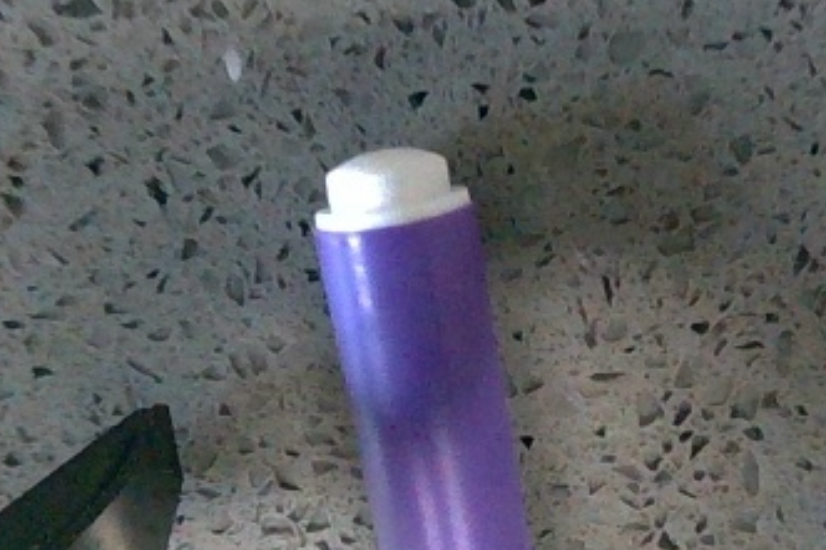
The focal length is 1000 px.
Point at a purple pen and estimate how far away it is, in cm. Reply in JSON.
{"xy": [399, 232], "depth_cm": 9.0}
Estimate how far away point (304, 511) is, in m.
0.106
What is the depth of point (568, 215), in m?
0.102
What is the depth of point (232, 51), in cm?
9.9
